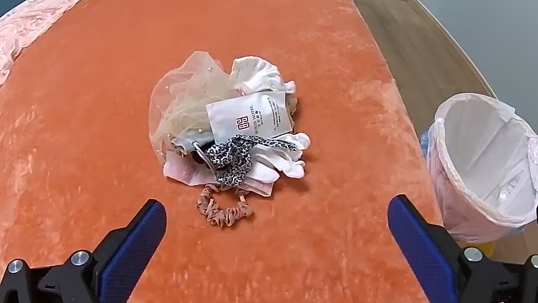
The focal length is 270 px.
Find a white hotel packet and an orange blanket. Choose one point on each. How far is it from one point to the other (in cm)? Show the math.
White hotel packet: at (250, 117), depth ≈ 36.0 cm
Orange blanket: at (98, 97), depth ≈ 54.0 cm
Offset across the image ≈ 38.5 cm
Depth offset = 54.0 - 36.0 = 18.0 cm
Straight-line distance = √(offset across the image² + depth offset²) = √(38.5² + 18.0²) = 42.5 cm
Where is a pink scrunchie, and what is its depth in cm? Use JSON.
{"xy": [226, 208], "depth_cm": 34.3}
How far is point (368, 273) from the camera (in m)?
0.267
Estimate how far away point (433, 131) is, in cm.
38.7
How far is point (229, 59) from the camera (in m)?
0.576
